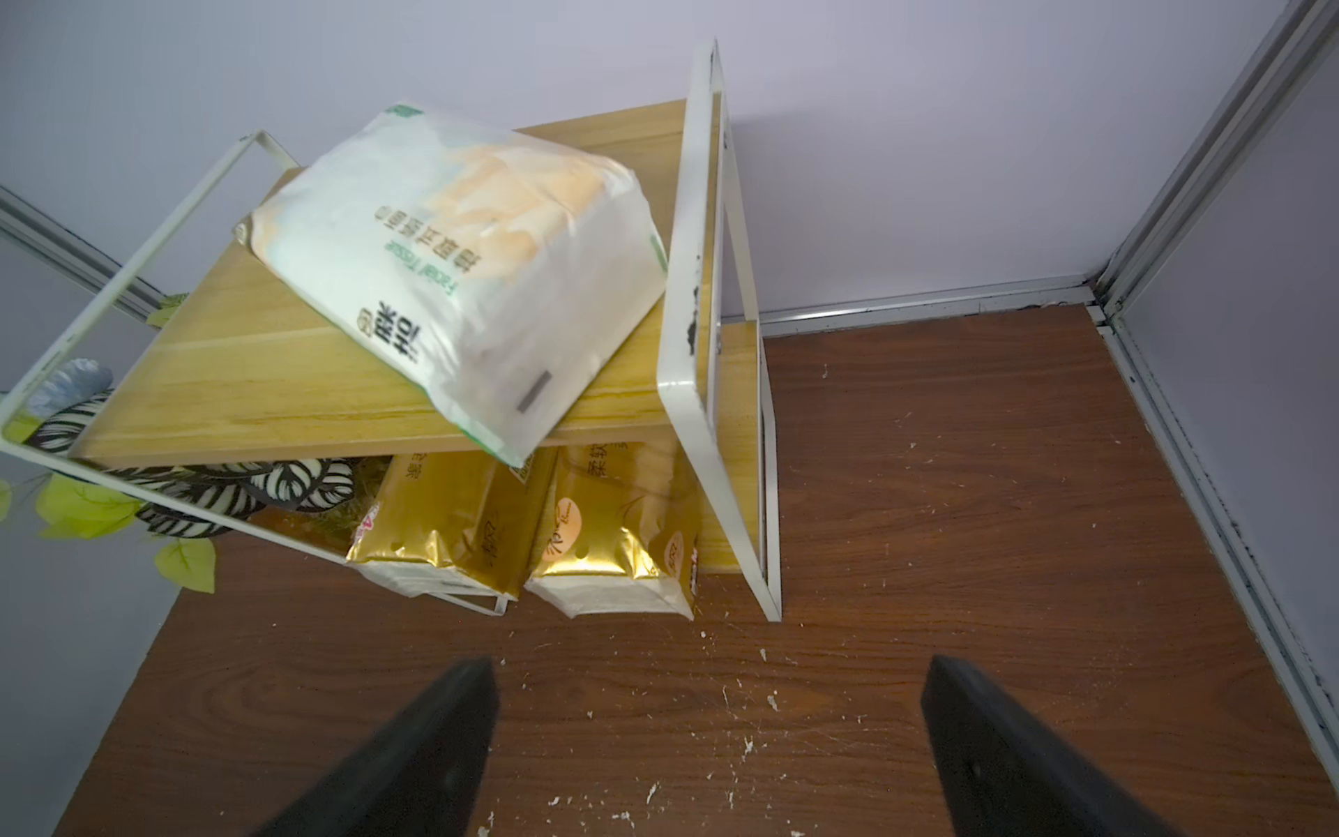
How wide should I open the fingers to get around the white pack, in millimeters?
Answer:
About 76 millimeters
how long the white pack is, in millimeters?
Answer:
About 118 millimeters
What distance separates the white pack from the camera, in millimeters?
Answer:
About 124 millimeters
